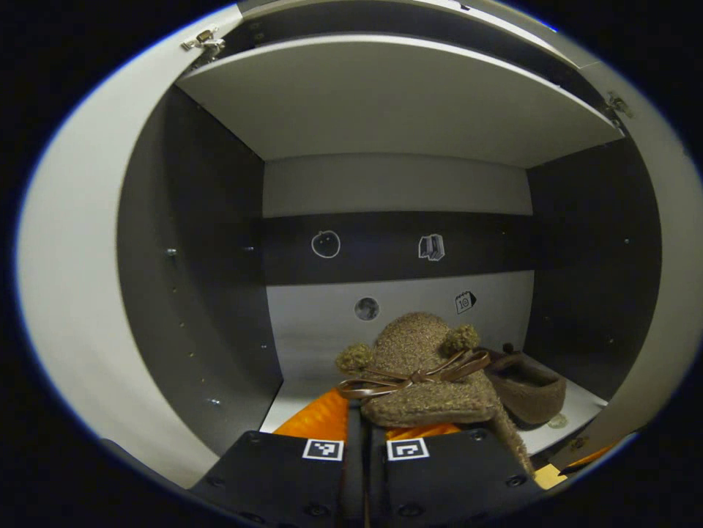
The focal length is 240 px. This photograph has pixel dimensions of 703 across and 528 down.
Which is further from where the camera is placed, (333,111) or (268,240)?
(268,240)

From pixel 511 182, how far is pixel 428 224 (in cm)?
21.2

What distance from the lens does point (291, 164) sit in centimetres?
35.4

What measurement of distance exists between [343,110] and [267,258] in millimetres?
270

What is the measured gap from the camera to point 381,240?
36.1cm

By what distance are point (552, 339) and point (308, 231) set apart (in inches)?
19.51

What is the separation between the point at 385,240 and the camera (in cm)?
36.1

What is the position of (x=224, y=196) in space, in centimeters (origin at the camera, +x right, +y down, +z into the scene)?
(-14.7, -8.8, 23.2)

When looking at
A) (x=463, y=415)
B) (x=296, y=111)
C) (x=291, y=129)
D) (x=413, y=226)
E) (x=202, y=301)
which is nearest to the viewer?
(x=463, y=415)

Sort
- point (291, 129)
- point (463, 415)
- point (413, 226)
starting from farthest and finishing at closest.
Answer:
point (413, 226) > point (291, 129) > point (463, 415)

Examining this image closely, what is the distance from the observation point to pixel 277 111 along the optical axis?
0.208 m

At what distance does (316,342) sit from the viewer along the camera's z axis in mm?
376

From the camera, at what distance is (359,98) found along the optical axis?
19.6 centimetres

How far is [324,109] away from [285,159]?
0.523 feet

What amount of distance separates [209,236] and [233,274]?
0.229 feet

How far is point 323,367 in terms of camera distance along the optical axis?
0.381m

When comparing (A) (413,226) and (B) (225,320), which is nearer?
(B) (225,320)

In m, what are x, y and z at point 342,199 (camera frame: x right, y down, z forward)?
(-0.015, -0.115, 0.358)

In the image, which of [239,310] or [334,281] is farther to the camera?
[334,281]

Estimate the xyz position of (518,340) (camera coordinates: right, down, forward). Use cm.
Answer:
(35.1, 18.4, 37.8)

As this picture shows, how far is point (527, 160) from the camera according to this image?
304mm

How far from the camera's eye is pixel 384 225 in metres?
0.359

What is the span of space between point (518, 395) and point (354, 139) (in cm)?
45.9
